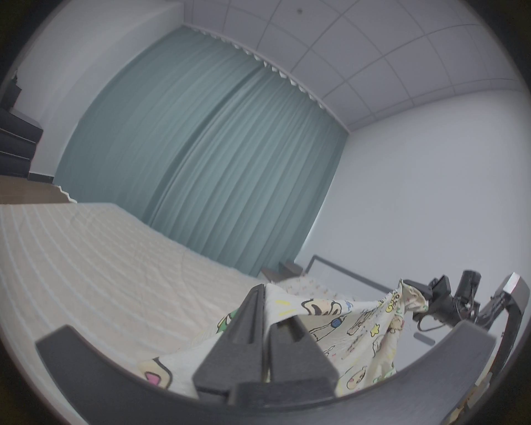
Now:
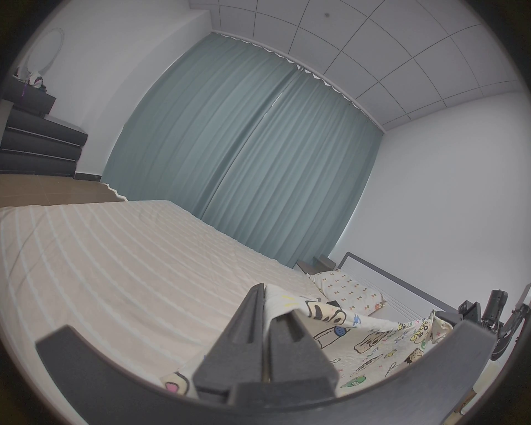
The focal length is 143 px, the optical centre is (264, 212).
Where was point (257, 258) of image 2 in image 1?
[211, 268]
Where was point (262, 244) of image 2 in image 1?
[221, 251]
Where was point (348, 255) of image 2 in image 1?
[314, 258]
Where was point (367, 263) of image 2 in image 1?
[336, 265]
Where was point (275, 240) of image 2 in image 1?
[234, 246]
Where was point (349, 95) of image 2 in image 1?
[315, 94]
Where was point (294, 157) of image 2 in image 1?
[254, 156]
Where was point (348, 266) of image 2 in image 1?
[316, 270]
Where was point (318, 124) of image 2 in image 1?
[281, 122]
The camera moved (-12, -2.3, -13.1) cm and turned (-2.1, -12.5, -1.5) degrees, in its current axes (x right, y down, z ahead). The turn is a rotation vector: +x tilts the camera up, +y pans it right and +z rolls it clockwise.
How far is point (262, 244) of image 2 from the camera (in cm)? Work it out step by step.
Match in image 1: (221, 251)
Lens distortion: small
Without the rotation = (221, 251) rotated by (2.1, 12.5, 1.5) degrees = (253, 243)
Shift in x = 253 - 262 = -9 px, too small to triangulate
Depth: about 164.3 cm
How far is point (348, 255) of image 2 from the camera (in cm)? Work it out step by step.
Match in image 1: (314, 258)
Lens distortion: too large to triangulate
Depth: about 148.1 cm
